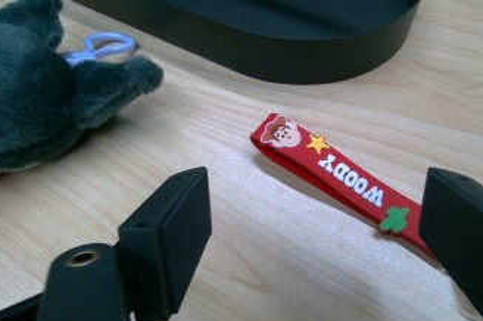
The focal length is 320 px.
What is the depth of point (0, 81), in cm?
12.2
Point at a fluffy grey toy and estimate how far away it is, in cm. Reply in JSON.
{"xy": [46, 99], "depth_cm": 13.0}
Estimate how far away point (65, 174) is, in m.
0.150
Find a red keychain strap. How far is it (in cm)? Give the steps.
Position in the image: (299, 150)
Edges: (339, 200), (360, 168)
Apparent size = √((360 - 339)² + (200 - 168)²) = 38 px
Real size ≈ 1.7 cm
Distance = focal length · real size / apparent size = 320 · 1.7 / 38 = 14.3 cm
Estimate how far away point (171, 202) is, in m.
0.076
